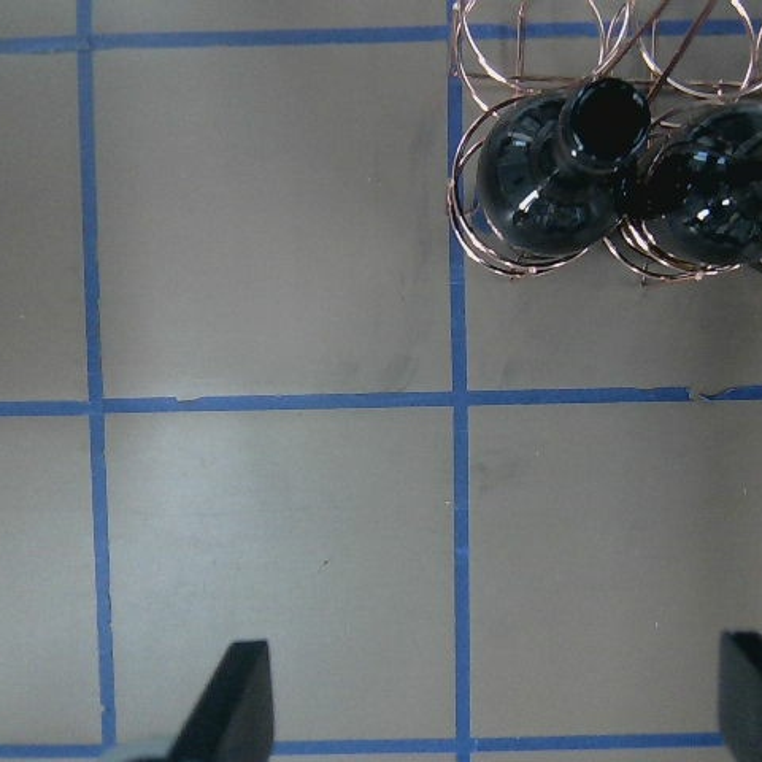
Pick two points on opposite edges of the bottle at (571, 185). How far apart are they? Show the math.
True size: about 6.6 cm
Opposite edges: (547, 94), (587, 245)
Size in the image = sqrt((587 - 547)^2 + (245 - 94)^2) = 156 px
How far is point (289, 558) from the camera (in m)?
0.496
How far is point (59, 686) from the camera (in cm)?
50.1
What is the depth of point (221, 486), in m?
0.493
